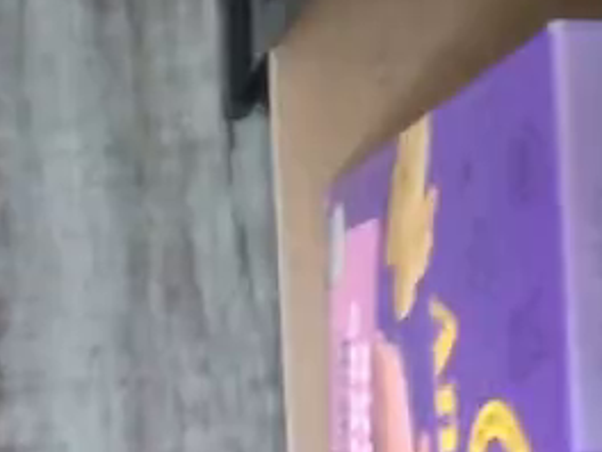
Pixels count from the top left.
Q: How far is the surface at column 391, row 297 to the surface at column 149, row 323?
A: roughly 0.177 m
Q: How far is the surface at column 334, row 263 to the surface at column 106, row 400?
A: roughly 0.117 m
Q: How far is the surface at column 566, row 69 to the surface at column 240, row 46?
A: roughly 0.248 m
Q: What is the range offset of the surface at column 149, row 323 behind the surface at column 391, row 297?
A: Roughly 0.162 m.
